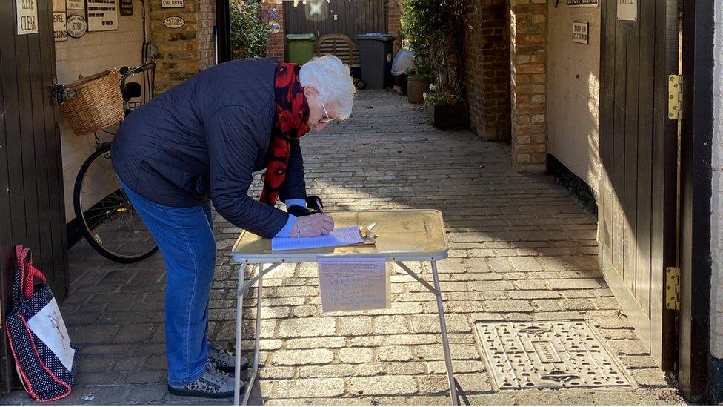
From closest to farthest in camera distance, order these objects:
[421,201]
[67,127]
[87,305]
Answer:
[87,305] → [67,127] → [421,201]

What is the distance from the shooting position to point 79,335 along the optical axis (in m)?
4.53

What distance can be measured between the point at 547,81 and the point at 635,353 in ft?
16.2

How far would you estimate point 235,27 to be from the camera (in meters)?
13.2

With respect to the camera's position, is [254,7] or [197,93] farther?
[254,7]

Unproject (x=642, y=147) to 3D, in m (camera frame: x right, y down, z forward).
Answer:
(1.34, -0.27, 4.04)

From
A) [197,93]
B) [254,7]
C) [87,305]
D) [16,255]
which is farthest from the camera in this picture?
[254,7]

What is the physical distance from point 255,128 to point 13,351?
1.61m

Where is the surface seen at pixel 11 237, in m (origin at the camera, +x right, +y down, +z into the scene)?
(-1.66, 0.16, 4.00)

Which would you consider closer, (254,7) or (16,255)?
(16,255)

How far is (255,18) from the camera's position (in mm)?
14906

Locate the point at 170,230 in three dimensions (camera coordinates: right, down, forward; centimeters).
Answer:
(-79, 11, 349)

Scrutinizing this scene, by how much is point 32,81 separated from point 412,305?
2.40 m

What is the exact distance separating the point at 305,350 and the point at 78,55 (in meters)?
3.42

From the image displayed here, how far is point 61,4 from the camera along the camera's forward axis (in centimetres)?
616

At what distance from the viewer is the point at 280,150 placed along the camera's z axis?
340 centimetres

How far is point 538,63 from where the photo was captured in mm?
8586

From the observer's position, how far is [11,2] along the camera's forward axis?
407 centimetres

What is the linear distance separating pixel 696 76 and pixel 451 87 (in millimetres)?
9174

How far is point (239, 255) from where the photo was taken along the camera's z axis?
3.12 m

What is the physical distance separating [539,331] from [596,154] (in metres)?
2.78

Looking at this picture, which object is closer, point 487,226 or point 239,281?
point 239,281

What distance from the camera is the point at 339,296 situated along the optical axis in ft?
10.6
